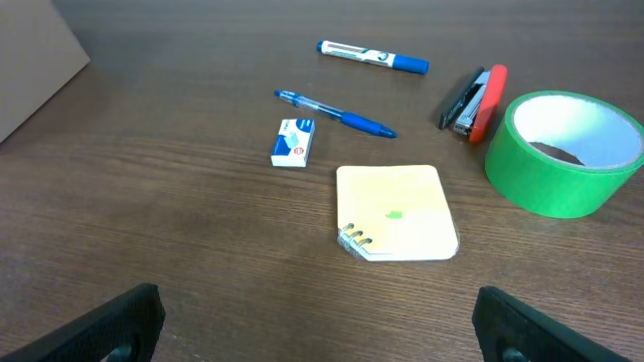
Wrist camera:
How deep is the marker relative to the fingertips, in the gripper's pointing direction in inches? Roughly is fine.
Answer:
13 inches
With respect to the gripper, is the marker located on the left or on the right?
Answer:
right
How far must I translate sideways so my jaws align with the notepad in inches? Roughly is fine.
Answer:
right 2 inches
